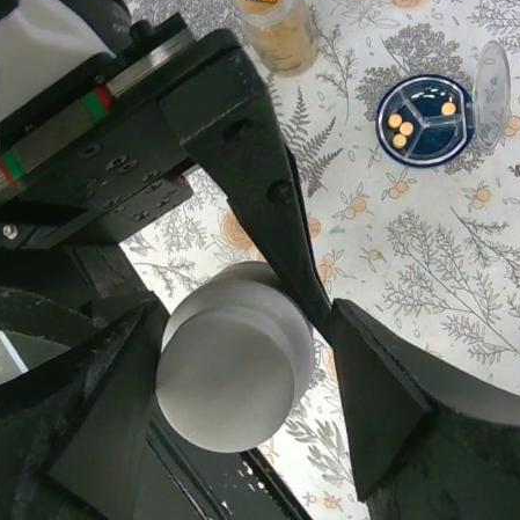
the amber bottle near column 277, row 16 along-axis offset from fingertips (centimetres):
27.0
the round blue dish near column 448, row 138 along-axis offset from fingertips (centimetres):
22.9
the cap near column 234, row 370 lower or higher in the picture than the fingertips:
lower
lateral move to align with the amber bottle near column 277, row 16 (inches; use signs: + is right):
0.8
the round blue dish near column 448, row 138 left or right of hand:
right
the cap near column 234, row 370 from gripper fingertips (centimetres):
2.0
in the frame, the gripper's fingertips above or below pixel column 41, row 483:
above
